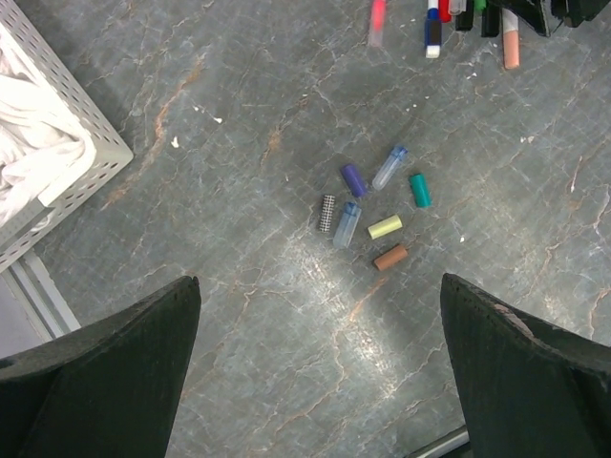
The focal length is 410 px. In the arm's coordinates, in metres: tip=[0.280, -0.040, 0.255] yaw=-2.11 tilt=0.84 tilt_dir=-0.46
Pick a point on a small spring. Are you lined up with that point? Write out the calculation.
Small spring: at (326, 215)
Spot straight below the gripper: (342, 238)
Error right in the picture: about -0.014 m
Error up in the picture: about 0.022 m
Picture right, in the arm's axes = (cos(yaw), sin(yaw)) = (cos(-2.11), sin(-2.11)) = (-0.513, -0.858)
Picture up, in the arm's axes = (-sin(yaw), cos(yaw)) = (0.858, -0.513)
Move = error right * picture right + error up * picture up = -0.014 * (-0.513, -0.858) + 0.022 * (0.858, -0.513) = (0.026, 0.001) m
Target = tip + move = (0.280, -0.040) + (0.026, 0.001) = (0.306, -0.039) m
Length of the move = sqrt(0.026^2 + 0.001^2) = 0.026 m
Lined up (within 0.02 m)? 0.026 >= 0.02, so no
